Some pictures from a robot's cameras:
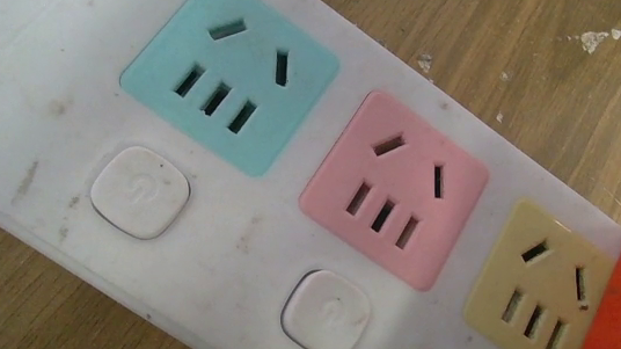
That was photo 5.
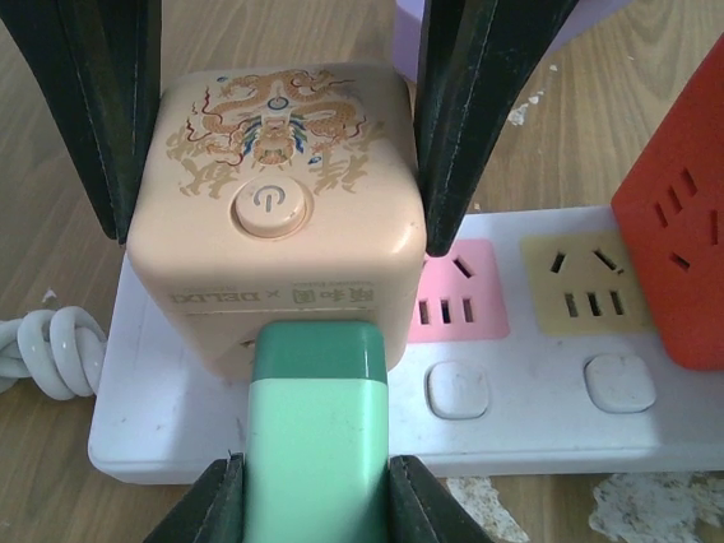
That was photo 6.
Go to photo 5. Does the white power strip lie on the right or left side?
left
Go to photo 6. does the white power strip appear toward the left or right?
right
